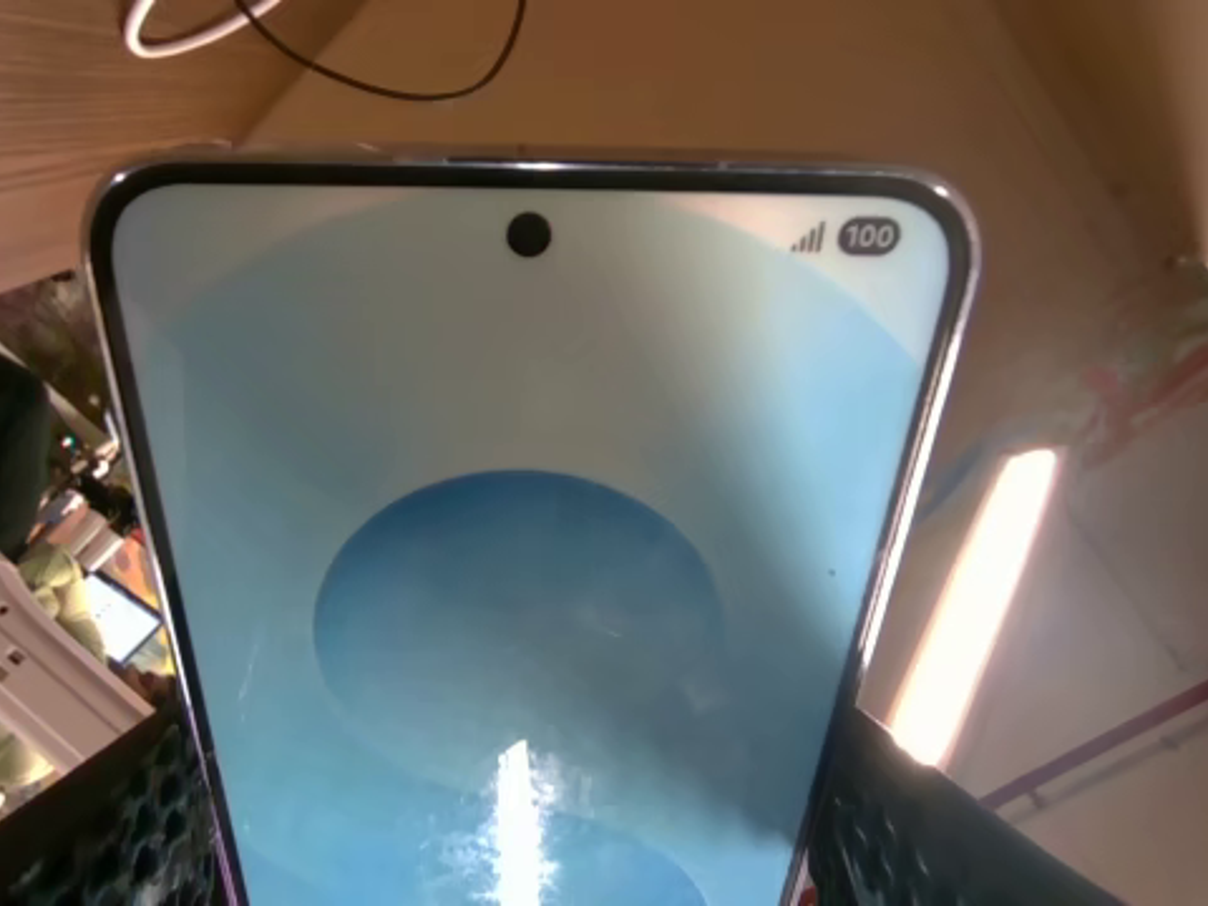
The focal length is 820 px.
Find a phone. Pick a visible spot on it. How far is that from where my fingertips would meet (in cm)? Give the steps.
Where the fingertips would meet: pixel (506, 744), depth ≈ 9.5 cm
Phone: pixel (527, 393), depth ≈ 6.7 cm
Forward = object depth - fingertip depth = 6.7 - 9.5 = -2.8 cm
Right of the fingertips ≈ 0.2 cm
Down from the fingertips ≈ -3.9 cm
Straight-line distance = √(forward² + right² + down²) = √((-2.8)² + 0.2² + (-3.9)²) = 4.8 cm
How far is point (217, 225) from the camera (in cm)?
6.2
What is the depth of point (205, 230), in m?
0.062
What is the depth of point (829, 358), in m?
0.065
